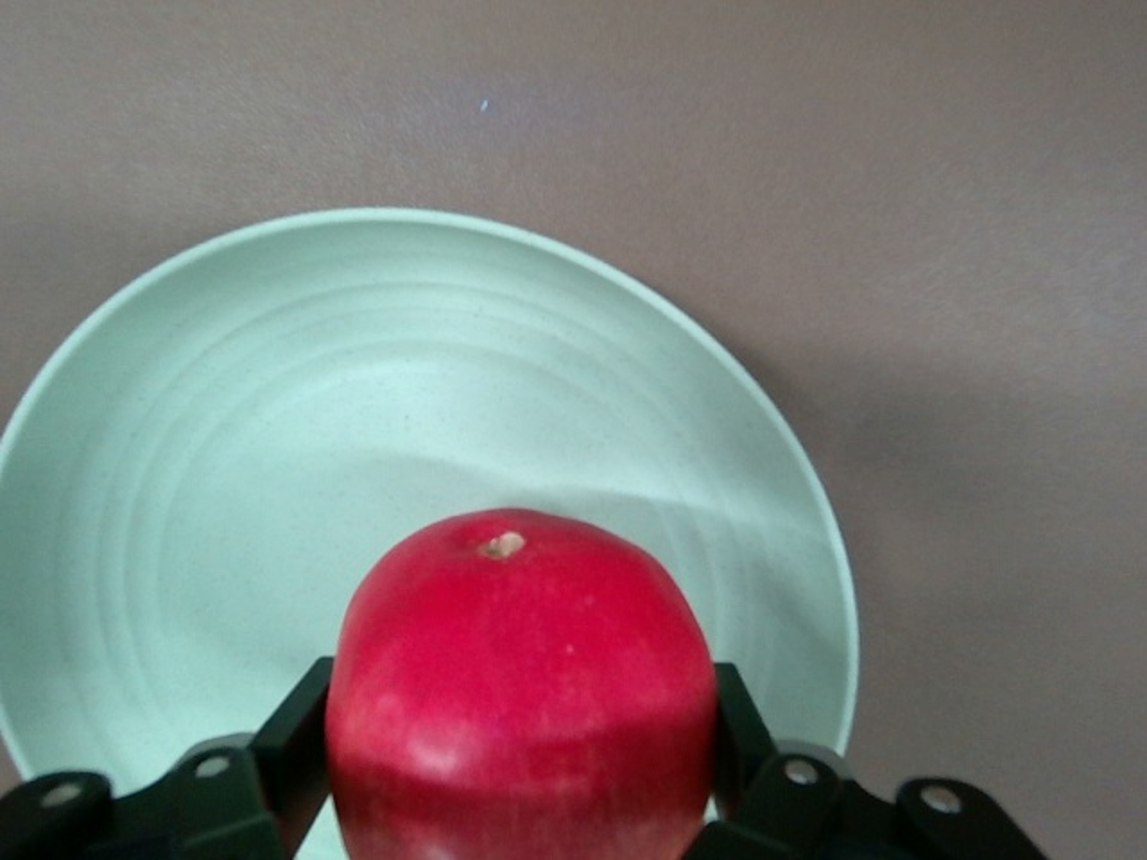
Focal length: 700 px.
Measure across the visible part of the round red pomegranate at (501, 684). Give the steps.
Real size ≈ 6.8 cm
Endpoints: (332, 684), (714, 684)
Size in pixels = 714 - 332 = 382 px
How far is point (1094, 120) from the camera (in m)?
0.16
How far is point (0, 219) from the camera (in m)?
0.18
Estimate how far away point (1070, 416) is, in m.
0.17
